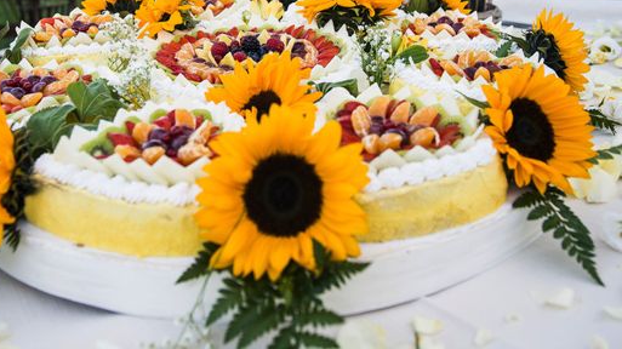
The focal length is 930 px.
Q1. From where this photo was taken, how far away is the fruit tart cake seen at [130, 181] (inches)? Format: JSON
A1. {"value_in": 37.8}

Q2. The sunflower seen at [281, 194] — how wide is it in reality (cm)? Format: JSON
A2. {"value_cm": 14.8}

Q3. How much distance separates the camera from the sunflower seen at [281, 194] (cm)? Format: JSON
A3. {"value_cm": 88.6}

